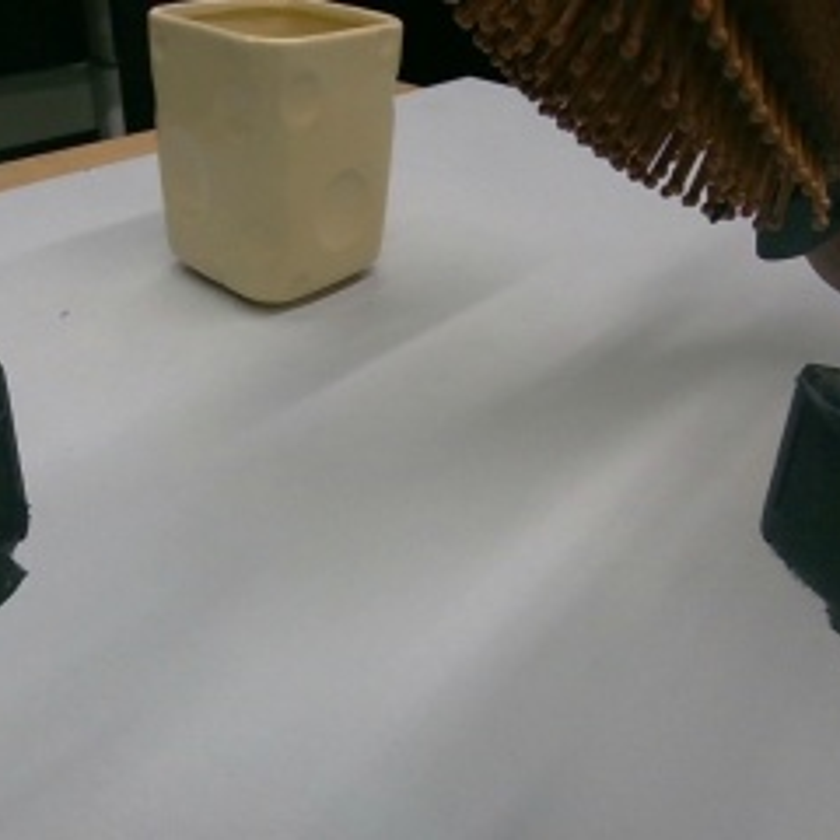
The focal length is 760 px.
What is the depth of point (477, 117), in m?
0.599
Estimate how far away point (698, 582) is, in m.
0.221
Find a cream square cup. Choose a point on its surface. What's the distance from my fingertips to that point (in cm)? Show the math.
Where the fingertips would meet: pixel (373, 387), depth ≈ 10.8 cm
Cream square cup: pixel (274, 68), depth ≈ 26.7 cm
Forward = object depth - fingertip depth = 26.7 - 10.8 = 15.9 cm
Right of the fingertips ≈ -2.8 cm
Down from the fingertips ≈ -12.0 cm
Distance = √(forward² + right² + down²) = √(15.9² + (-2.8)² + (-12.0)²) = 20.1 cm
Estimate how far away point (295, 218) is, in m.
0.304
